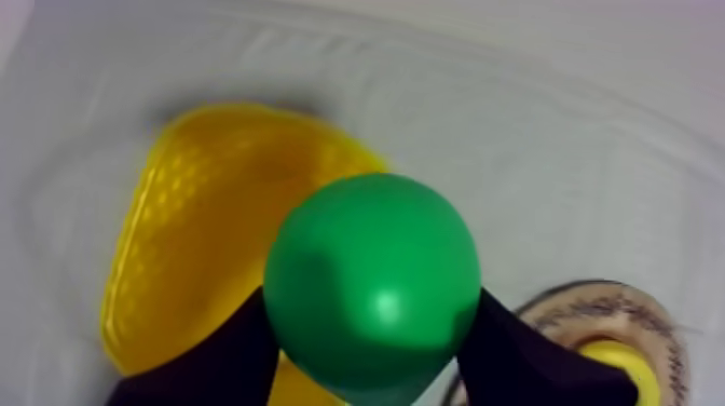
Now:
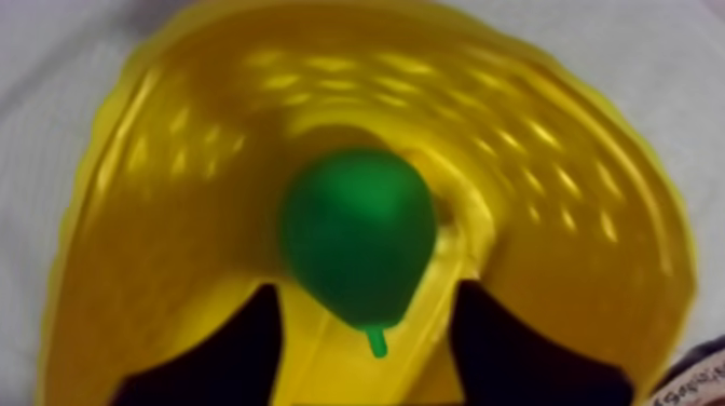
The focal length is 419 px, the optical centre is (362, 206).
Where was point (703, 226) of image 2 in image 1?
[528, 204]
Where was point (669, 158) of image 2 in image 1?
[484, 162]
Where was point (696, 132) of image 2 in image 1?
[508, 142]
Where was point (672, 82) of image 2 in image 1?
[481, 113]
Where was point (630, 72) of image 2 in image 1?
[444, 113]
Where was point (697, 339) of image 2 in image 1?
[546, 288]
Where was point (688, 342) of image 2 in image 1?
[537, 290]
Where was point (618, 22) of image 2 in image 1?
[434, 84]
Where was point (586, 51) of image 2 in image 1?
[410, 107]
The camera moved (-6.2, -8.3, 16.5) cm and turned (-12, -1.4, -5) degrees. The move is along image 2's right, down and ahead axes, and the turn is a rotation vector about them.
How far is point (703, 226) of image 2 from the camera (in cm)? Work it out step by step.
In image 1: (528, 204)
Lens distortion: too large to triangulate
Estimated depth ≈ 22.1 cm
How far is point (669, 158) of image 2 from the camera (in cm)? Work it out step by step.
In image 1: (484, 162)
Lens distortion: too large to triangulate
Estimated depth ≈ 21.5 cm
